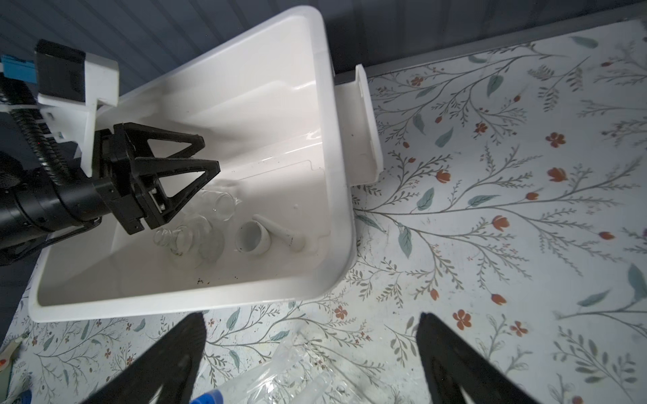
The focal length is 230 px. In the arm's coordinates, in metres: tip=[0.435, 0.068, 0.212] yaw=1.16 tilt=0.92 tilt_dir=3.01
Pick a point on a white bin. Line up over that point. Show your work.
White bin: pixel (252, 96)
Where the gripper would land: (367, 308)
Offset right in the image ≈ -0.102 m
Offset up in the image ≈ 0.227 m
Image right, in the arm's axes = (cos(yaw), sin(yaw)) = (cos(1.16), sin(1.16)) = (0.399, 0.917)
Image up, in the arm's axes = (-sin(yaw), cos(yaw)) = (-0.917, 0.399)
Move = offset right * image right + offset up * image up = -0.102 * (0.399, 0.917) + 0.227 * (-0.917, 0.399) = (-0.249, -0.003) m
Goal = tip + move = (0.435, 0.068) + (-0.249, -0.003) = (0.186, 0.065) m
Distance to move = sqrt((-0.249)^2 + (-0.003)^2) = 0.249 m
Lined up before the move (within 0.02 m)? 0.249 >= 0.02, so no
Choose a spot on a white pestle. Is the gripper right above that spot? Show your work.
White pestle: pixel (293, 237)
Where the gripper would land: (367, 308)
Offset right in the image ≈ -0.096 m
Offset up in the image ≈ 0.086 m
Image right, in the arm's axes = (cos(yaw), sin(yaw)) = (cos(1.16), sin(1.16)) = (0.399, 0.917)
Image up, in the arm's axes = (-sin(yaw), cos(yaw)) = (-0.917, 0.399)
Move = offset right * image right + offset up * image up = -0.096 * (0.399, 0.917) + 0.086 * (-0.917, 0.399) = (-0.117, -0.054) m
Goal = tip + move = (0.435, 0.068) + (-0.117, -0.054) = (0.318, 0.014) m
Distance to move = sqrt((-0.117)^2 + (-0.054)^2) = 0.129 m
Lined up (within 0.02 m)? 0.129 >= 0.02, so no
